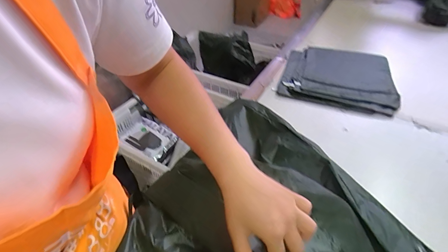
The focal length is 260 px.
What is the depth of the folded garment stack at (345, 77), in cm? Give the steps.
Edges: (282, 74), (400, 99)
True span ≈ 37.7 cm
Span in the image = √((400 − 282)² + (99 − 74)²) = 121 px
Depth = focal length × true span / span in the image = 260 × 37.7 / 121 = 81.0 cm
